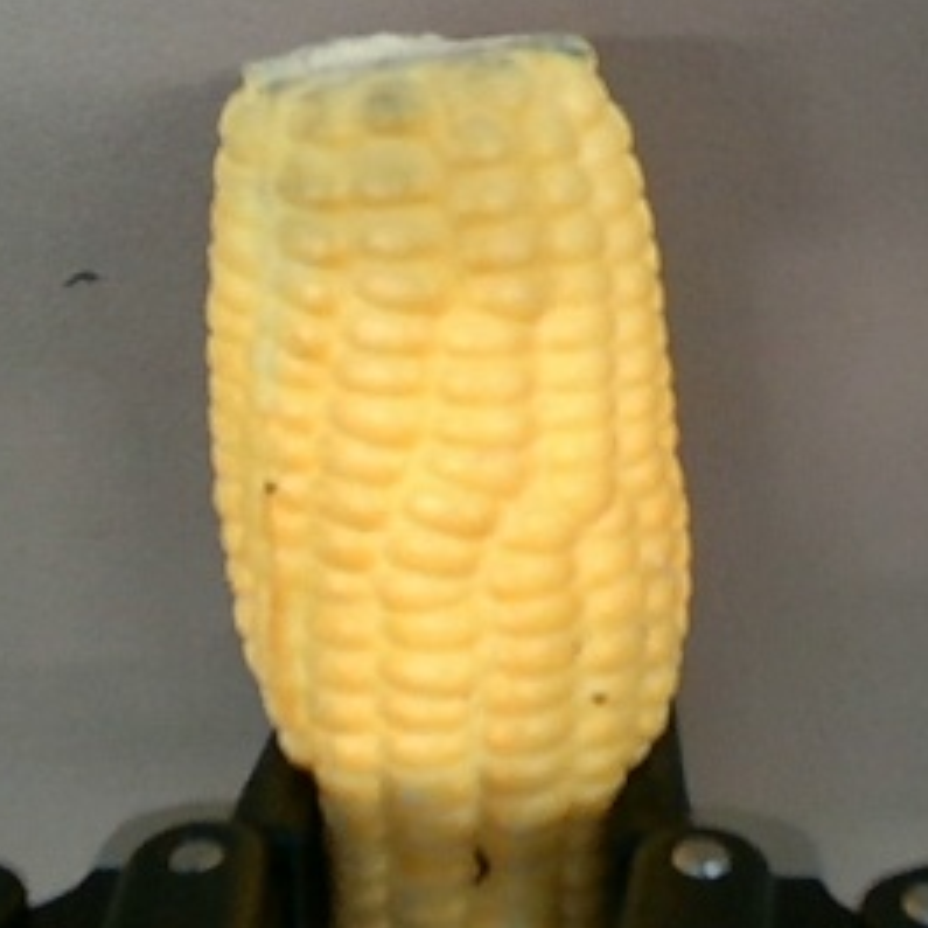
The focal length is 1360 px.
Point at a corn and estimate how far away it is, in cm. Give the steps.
Position in the image: (449, 502)
Endpoints: (232, 589), (686, 548)
Size in pixels = sqrt((686 - 232)^2 + (589 - 548)^2) = 456 px
Actual size: about 4.3 cm
Depth = focal length * actual size / size in pixels = 1360 * 4.3 / 456 = 12.8 cm
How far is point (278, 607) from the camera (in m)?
0.124
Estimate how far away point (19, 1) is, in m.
0.148
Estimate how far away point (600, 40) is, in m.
0.150
